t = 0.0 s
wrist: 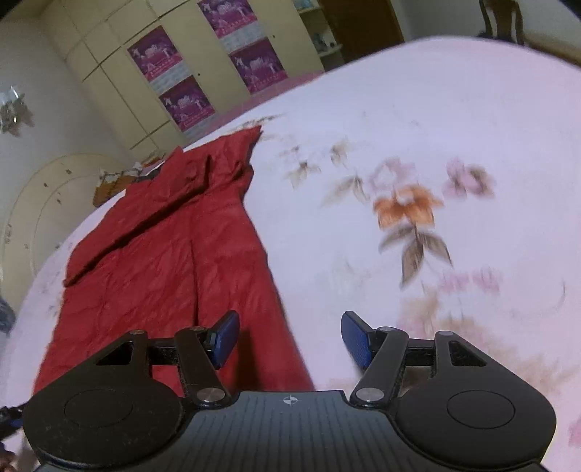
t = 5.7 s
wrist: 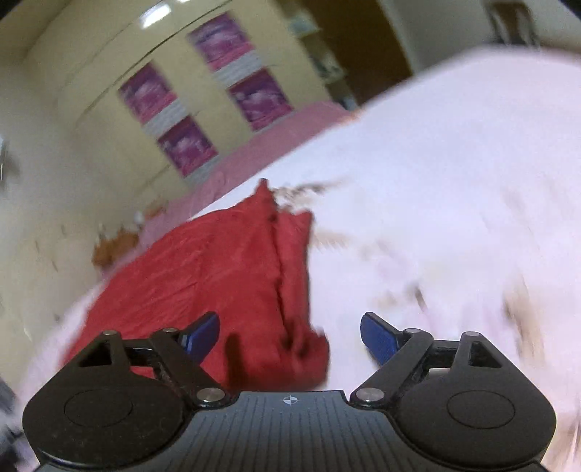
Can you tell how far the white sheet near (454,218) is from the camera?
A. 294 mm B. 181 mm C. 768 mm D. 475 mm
B.
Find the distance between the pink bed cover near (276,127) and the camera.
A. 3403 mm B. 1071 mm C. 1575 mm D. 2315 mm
C.
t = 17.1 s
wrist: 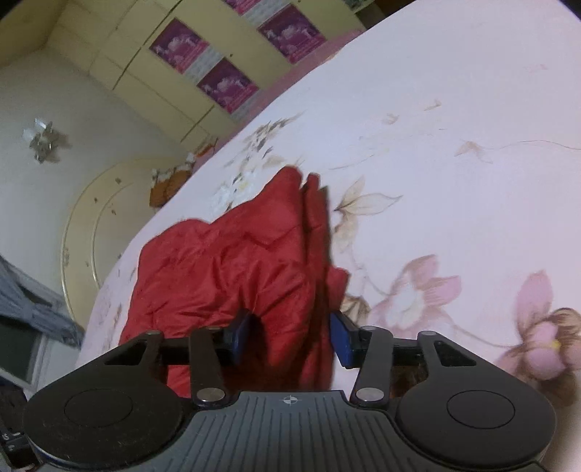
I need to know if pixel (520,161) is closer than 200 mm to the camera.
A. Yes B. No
A.
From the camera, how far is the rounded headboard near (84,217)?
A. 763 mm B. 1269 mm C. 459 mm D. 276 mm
B.
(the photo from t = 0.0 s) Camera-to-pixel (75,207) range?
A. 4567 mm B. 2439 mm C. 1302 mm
C.
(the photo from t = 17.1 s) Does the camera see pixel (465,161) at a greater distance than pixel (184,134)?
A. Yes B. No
B.
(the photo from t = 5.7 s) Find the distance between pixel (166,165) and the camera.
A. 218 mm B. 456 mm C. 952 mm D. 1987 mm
D.
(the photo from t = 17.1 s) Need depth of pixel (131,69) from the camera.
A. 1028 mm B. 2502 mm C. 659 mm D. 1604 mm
D.
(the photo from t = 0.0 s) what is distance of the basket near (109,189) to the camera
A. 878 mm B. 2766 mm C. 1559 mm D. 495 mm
C.
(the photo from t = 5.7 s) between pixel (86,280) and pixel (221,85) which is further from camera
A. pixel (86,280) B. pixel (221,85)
B.
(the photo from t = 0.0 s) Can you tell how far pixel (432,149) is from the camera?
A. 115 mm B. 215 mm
B.
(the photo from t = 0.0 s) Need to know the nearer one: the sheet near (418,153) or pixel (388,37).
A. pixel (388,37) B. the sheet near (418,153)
B.
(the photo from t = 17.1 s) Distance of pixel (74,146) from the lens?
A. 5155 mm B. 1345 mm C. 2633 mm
B.
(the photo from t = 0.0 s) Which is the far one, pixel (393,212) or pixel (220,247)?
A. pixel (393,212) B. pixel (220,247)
B.
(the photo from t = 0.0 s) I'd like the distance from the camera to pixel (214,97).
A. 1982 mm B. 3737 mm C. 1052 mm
A.
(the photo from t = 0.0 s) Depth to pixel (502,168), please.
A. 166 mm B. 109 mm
A.
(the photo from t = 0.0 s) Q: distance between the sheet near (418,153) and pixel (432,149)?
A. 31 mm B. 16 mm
B.
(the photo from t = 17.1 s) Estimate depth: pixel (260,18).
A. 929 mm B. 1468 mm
B.
